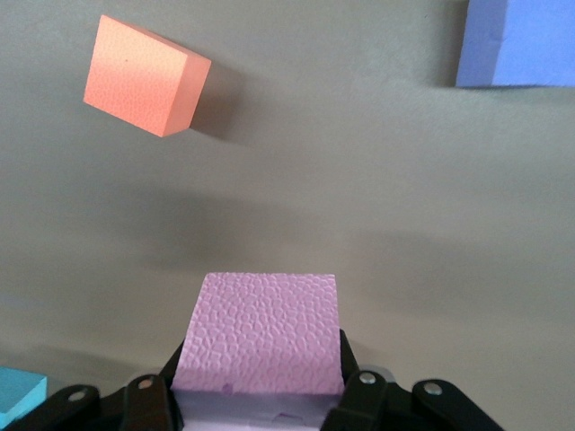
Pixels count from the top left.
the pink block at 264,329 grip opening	0.05 metres
